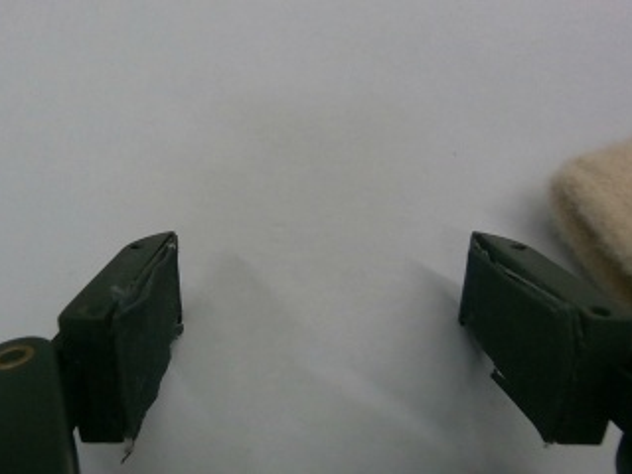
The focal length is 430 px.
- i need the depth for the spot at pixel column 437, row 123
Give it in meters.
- 0.141 meters.
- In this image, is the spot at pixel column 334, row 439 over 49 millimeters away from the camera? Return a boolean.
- True
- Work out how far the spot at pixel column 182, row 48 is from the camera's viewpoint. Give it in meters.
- 0.154 meters.
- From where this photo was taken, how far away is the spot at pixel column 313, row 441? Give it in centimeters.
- 9.3 centimeters.
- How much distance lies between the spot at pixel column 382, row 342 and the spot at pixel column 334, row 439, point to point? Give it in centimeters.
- 2.5 centimeters.
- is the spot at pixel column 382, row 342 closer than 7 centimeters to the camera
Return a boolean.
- False
